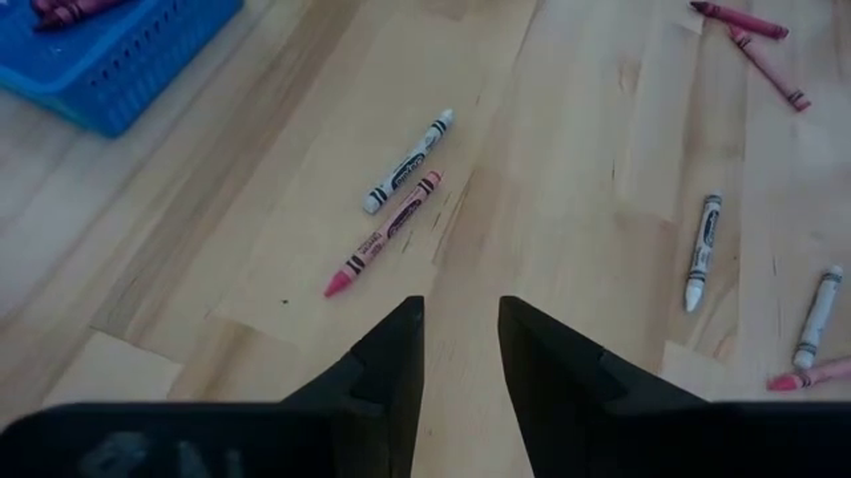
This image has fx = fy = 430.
<question>Which lateral direction increases the gripper's distance from the white crayon seen at 379,194?
a: right
b: left</question>
<answer>a</answer>
<question>What should the robot do to move the white crayon seen at 379,194 to where the blue basket seen at 93,71 is? Give the distances along the camera's left/right, up/down and forward/back.
a: left: 0.11 metres; down: 0.05 metres; back: 0.06 metres
b: left: 0.11 metres; up: 0.05 metres; back: 0.06 metres
c: right: 0.11 metres; down: 0.05 metres; back: 0.06 metres
d: right: 0.11 metres; up: 0.05 metres; back: 0.06 metres</question>
<answer>b</answer>
<question>To reach the pink crayon seen at 374,244, which way would the blue basket seen at 93,71 need to slide across the image, right or left?
a: left
b: right</question>
<answer>b</answer>
<question>Will moving the gripper forward by 0.3 metres undershoot the pink crayon seen at 374,244 at the fingertips?
a: No
b: Yes</question>
<answer>a</answer>
<question>On screen, is the pink crayon seen at 374,244 positioned down or up compared with the blue basket seen at 93,71?
a: down
b: up</question>
<answer>a</answer>
